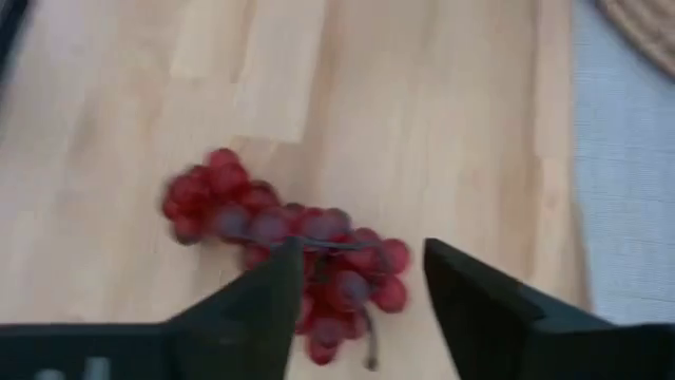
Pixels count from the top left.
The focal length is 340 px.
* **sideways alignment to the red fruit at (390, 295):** right: 1.4 cm
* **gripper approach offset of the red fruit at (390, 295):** 3.0 cm
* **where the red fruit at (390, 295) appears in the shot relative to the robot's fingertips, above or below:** below
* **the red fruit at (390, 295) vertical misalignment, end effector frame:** down: 4.0 cm
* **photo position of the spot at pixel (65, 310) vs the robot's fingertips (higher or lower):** lower
